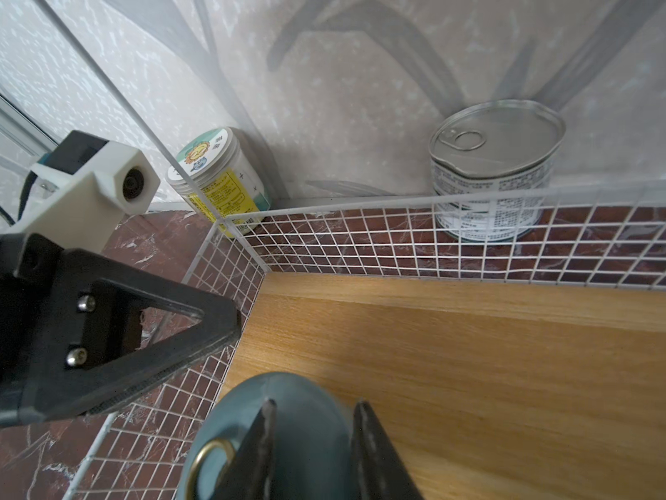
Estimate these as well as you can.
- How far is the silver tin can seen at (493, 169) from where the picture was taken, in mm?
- That's 178mm.
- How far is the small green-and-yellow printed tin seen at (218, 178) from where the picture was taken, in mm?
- That's 271mm.
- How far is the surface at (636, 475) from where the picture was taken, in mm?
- That's 127mm.
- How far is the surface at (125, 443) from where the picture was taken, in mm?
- That's 225mm.
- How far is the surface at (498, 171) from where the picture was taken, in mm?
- That's 175mm.
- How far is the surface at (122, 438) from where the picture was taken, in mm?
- That's 229mm.
